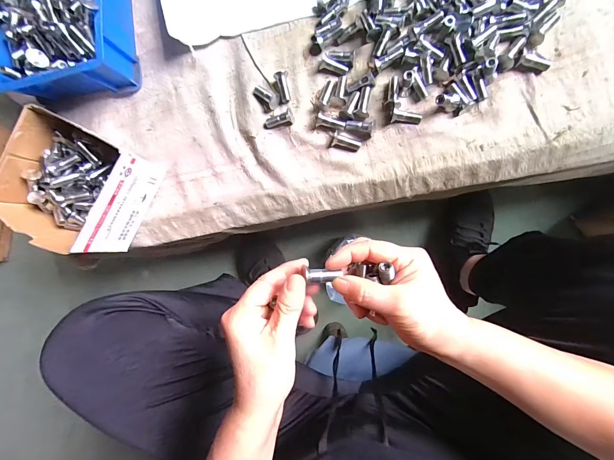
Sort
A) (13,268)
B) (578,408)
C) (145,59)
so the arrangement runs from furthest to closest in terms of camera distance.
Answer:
(13,268)
(145,59)
(578,408)

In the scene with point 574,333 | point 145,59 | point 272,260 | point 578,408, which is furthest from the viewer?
point 272,260

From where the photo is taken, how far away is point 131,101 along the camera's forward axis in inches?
17.21

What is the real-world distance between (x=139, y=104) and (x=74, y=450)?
87.9cm

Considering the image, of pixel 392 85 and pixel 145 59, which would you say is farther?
pixel 145 59

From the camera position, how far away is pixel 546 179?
0.463 metres

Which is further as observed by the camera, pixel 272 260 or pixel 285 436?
pixel 272 260

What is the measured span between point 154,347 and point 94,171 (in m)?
0.233

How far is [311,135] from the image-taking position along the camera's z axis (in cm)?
38.3

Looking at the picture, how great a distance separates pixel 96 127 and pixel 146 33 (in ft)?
0.502

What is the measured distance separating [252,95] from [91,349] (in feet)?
1.168

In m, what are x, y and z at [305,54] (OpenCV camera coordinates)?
(-0.002, -0.227, 0.391)

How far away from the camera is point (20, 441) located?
3.124ft

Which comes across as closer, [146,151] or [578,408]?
[578,408]

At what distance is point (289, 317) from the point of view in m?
0.238

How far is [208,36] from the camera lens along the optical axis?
40.7 cm

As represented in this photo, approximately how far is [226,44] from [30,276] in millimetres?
907

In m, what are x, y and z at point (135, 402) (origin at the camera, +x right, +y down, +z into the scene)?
(-0.193, 0.195, 0.345)

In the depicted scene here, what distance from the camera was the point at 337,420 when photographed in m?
0.339

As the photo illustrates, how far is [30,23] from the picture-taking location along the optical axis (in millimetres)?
378

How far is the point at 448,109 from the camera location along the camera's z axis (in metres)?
0.355

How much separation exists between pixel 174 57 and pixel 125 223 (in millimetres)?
241

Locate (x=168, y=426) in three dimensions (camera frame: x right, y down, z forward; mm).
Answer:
(-160, 228, 355)
